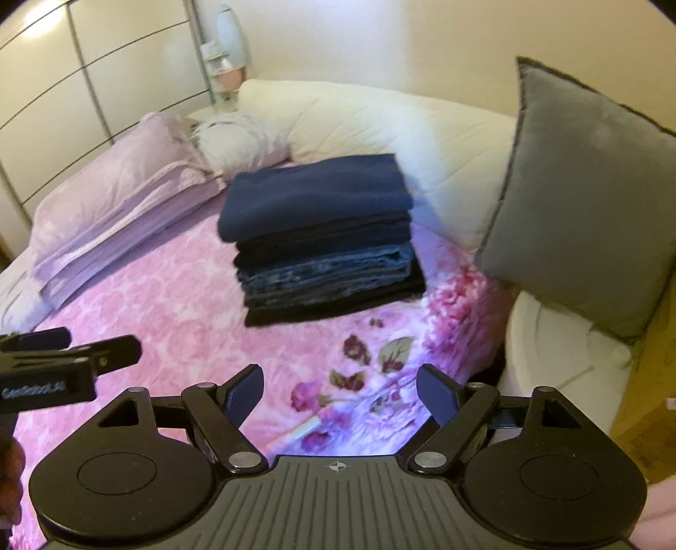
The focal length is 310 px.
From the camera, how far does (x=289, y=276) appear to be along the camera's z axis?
22.30 inches

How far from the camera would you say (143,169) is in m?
0.807

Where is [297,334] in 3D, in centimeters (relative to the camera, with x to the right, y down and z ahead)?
(-8.1, 7.8, 59.2)

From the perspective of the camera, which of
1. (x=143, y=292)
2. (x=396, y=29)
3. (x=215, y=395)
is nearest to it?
(x=215, y=395)

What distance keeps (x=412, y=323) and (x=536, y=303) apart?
0.250 metres

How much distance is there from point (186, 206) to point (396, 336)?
763 mm

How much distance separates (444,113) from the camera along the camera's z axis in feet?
1.982

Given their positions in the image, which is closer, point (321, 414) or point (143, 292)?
point (321, 414)

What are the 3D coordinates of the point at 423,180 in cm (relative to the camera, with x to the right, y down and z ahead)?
(18.7, -25.0, 65.9)

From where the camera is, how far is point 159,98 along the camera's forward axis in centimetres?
160.1

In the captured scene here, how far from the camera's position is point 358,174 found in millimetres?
549

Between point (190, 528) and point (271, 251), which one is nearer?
point (190, 528)

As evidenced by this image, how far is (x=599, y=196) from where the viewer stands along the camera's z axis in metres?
0.350

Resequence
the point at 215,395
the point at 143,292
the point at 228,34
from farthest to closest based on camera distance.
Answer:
the point at 228,34 → the point at 143,292 → the point at 215,395

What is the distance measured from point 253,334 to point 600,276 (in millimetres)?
664

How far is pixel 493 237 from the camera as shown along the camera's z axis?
0.537 m

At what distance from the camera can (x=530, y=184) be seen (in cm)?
43.7

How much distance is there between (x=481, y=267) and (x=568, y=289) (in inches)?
7.30

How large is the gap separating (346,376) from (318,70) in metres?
1.029

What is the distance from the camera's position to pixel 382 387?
1.671ft

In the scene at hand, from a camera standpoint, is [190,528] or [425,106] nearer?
[190,528]

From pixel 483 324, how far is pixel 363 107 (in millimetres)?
646

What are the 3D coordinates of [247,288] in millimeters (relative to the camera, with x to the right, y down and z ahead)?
(-175, -8, 581)
